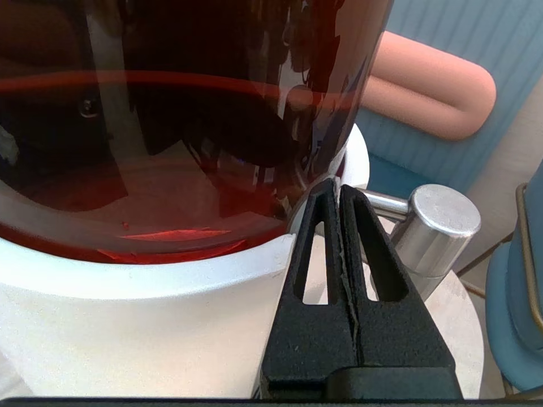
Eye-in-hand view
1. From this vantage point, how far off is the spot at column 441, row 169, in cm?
~112.3 cm.
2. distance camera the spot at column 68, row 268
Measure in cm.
~11.6 cm.
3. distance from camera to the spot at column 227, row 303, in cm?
~12.9 cm.
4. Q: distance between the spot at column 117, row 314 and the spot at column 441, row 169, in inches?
~46.1 in.
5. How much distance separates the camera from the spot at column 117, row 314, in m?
~0.118 m.
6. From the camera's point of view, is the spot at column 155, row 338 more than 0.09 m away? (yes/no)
Yes.
